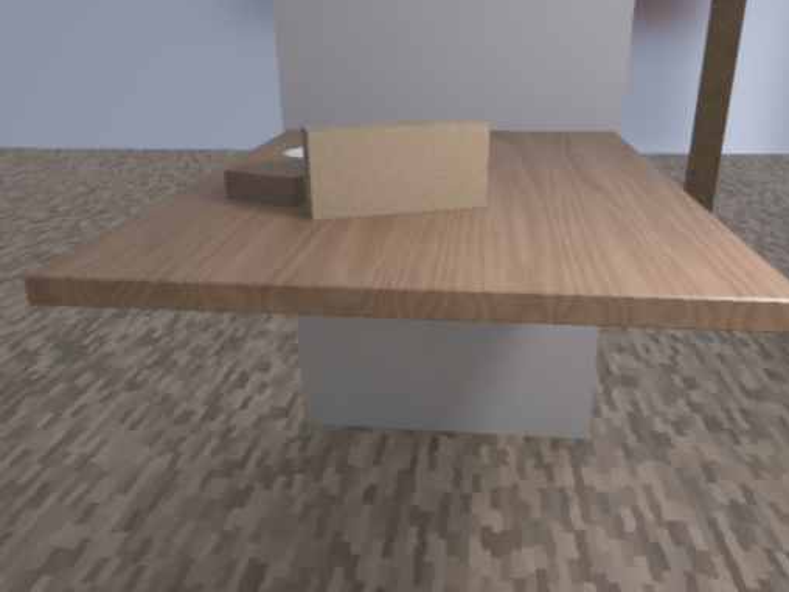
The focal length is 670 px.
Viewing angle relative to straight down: 68 deg
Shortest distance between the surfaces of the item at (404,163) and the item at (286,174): 13 mm
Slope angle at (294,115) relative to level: 90 deg
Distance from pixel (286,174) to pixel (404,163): 156 mm
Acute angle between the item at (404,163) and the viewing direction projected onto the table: 76 deg
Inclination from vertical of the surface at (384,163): 0 deg
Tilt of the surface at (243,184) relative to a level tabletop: 90 deg
